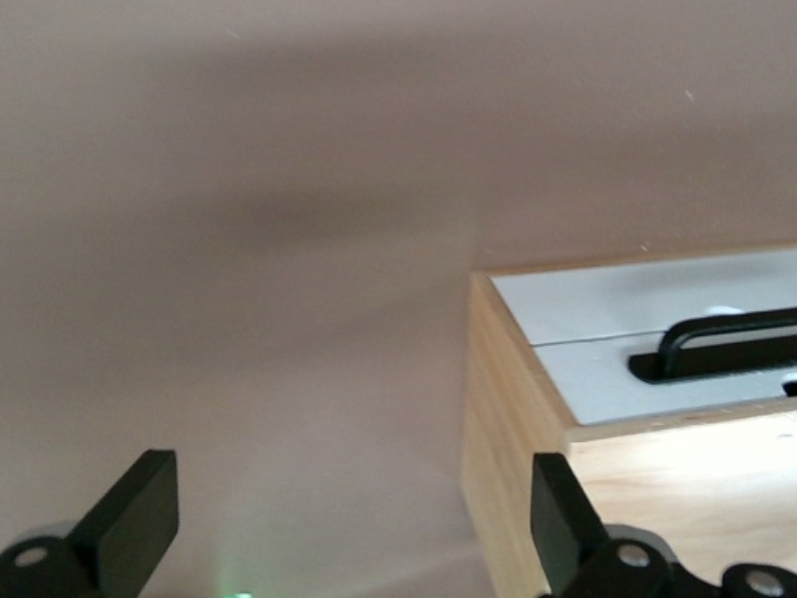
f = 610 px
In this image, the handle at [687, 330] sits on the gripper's right.
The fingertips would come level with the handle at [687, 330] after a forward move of 22.5 centimetres.
